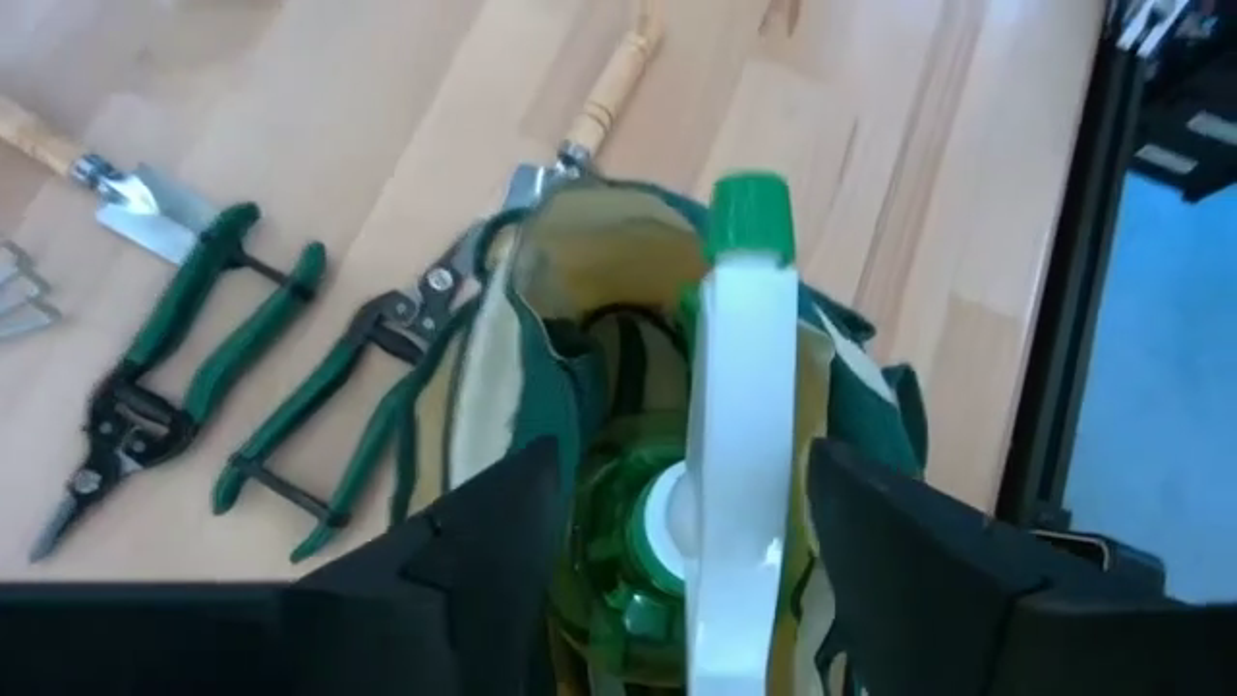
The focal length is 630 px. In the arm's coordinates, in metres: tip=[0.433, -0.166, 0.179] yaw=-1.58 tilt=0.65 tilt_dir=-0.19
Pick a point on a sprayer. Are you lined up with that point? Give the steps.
Sprayer: pixel (731, 464)
Where the gripper would land if lowered vertically: (681, 463)
Offset right in the image ~ 0.007 m
Offset up in the image ~ -0.001 m
Image right, in the arm's axes = (cos(yaw), sin(yaw)) = (cos(-1.58), sin(-1.58)) = (-0.009, -1.000)
Image up, in the arm's axes = (-sin(yaw), cos(yaw)) = (1.000, -0.009)
Move = offset right * image right + offset up * image up = 0.007 * (-0.009, -1.000) + (-0.001) * (1.000, -0.009) = (-0.001, -0.007) m
Target = tip + move = (0.433, -0.166) + (-0.001, -0.007) = (0.432, -0.173) m
Distance to move = sqrt((-0.001)**2 + (-0.007)**2) = 0.007 m
Lined up (within 0.02 m)? 0.007 < 0.02, so yes
